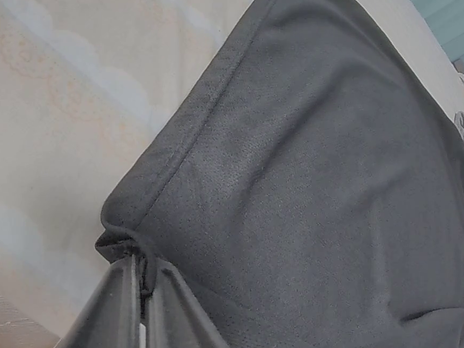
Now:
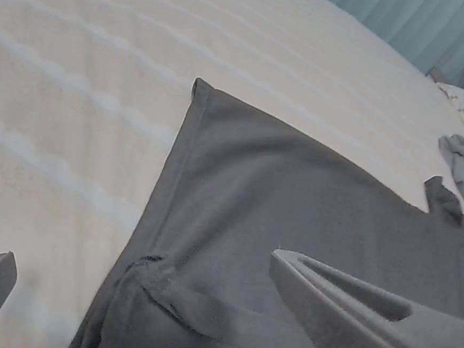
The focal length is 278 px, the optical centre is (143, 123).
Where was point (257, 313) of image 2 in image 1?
[328, 165]
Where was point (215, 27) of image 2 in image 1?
out of view
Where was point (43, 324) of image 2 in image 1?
[142, 117]
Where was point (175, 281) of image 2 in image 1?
[267, 107]
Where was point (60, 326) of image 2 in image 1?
[159, 123]
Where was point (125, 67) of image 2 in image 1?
out of view
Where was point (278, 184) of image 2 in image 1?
[341, 67]
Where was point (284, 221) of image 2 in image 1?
[346, 98]
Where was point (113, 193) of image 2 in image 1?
[209, 19]
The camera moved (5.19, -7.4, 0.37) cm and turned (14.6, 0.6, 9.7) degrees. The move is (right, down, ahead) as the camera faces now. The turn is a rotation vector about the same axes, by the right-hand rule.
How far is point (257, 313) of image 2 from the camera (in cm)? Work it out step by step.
In image 1: (328, 165)
Lens distortion: too large to triangulate
Depth ≈ 14.7 cm
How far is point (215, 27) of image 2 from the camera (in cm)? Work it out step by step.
In image 1: out of view, so can't triangulate
Depth ≈ 38.1 cm
